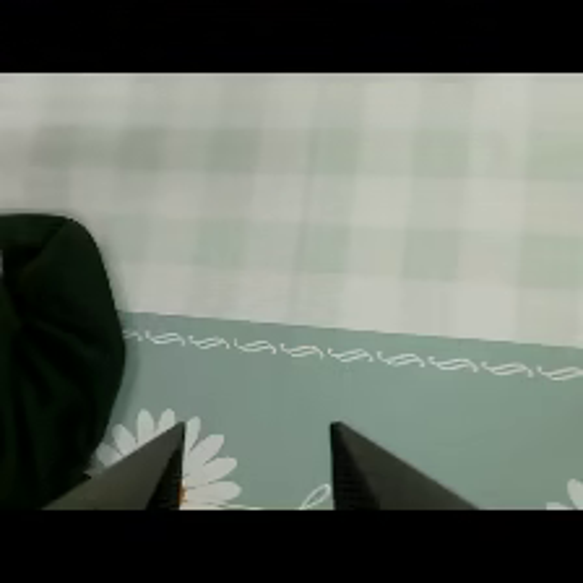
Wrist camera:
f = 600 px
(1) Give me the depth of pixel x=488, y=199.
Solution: 43.0 cm.
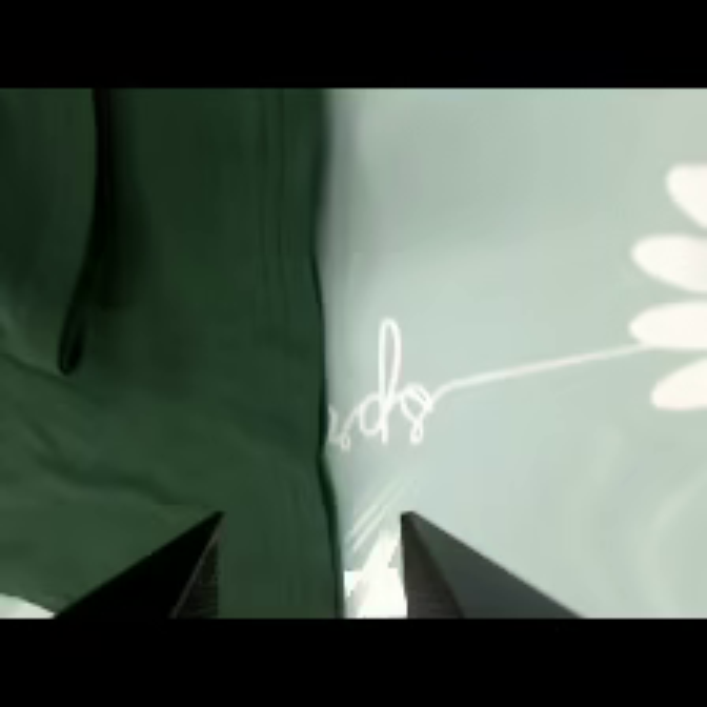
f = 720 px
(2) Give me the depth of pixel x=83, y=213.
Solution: 29.9 cm.
